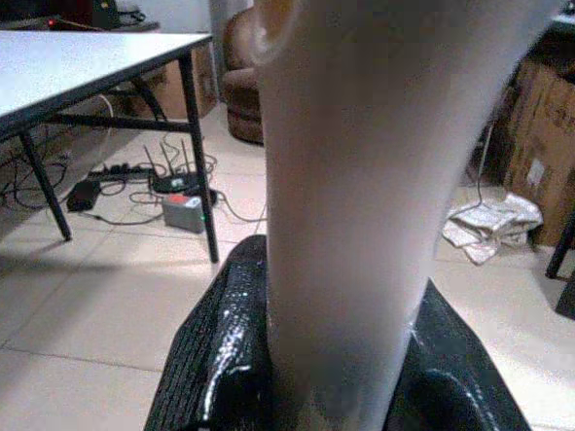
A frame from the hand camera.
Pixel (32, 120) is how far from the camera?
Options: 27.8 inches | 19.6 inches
19.6 inches
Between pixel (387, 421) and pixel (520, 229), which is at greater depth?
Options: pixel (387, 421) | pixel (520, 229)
pixel (520, 229)
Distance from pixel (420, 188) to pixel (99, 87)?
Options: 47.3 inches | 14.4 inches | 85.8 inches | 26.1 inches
26.1 inches
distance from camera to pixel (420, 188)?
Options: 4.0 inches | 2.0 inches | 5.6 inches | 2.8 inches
2.0 inches
